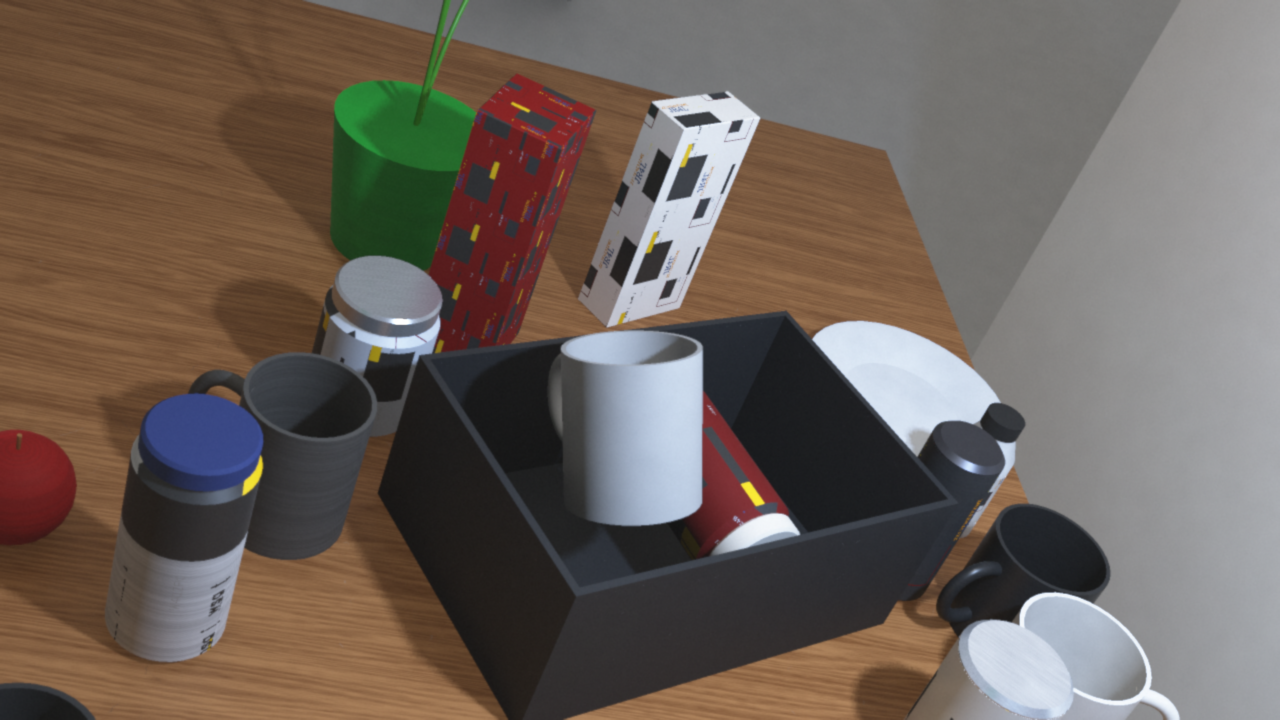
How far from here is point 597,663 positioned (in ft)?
2.822

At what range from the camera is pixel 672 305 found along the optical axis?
1254 mm

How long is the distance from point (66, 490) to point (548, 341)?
0.304 m

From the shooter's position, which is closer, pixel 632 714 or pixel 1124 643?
pixel 632 714

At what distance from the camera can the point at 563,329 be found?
3.899ft

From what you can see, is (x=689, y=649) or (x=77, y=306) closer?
(x=689, y=649)

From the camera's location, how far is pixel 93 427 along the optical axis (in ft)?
3.100

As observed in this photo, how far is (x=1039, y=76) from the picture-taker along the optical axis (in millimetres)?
3705

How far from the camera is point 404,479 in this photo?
94.6cm

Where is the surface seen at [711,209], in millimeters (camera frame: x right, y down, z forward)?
(57, -120, 1196)

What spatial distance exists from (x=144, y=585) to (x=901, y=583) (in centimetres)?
49.3

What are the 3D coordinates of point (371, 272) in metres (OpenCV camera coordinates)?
(-0.177, -0.058, 0.987)

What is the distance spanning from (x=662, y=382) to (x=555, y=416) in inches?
4.72

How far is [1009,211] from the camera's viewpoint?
10.011 ft

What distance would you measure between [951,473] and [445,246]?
1.257ft

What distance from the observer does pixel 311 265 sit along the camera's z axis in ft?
3.764

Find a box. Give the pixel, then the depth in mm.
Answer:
[505,211], 1026 mm

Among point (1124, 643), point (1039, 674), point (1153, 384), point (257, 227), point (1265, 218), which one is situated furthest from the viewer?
point (1153, 384)
